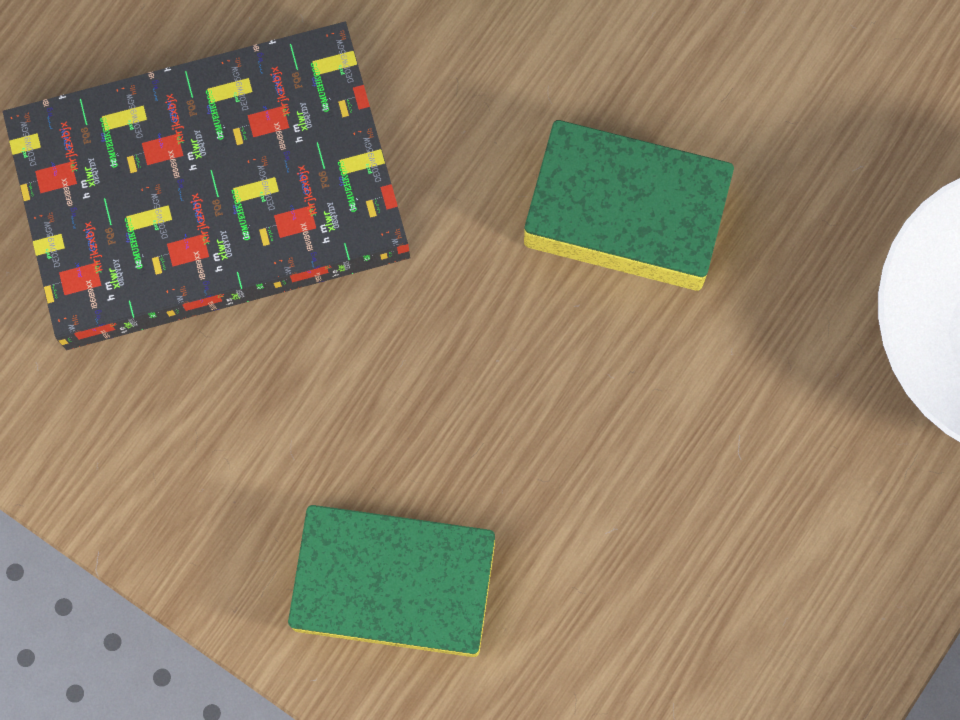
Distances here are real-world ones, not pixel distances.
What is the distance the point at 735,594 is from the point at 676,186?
242 mm

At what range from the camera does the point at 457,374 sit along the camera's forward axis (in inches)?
46.49

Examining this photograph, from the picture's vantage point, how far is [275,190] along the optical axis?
1.176m

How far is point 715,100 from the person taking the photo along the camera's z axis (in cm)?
122.0

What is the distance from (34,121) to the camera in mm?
1188

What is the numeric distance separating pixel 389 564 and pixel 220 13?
1.205 ft

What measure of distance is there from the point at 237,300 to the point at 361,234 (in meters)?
0.086

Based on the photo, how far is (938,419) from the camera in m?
1.126

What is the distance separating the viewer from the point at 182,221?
1172mm

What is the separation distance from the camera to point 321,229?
117.1cm

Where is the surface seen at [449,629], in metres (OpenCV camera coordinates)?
(-0.017, 0.152, 1.119)

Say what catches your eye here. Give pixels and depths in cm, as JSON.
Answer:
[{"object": "book", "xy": [204, 186], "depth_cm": 117.7}]

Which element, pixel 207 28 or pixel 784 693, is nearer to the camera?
pixel 784 693

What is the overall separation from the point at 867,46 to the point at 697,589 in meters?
0.355

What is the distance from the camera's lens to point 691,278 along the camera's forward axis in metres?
1.168

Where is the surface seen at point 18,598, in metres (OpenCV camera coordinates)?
(-0.446, 0.231, 1.915)
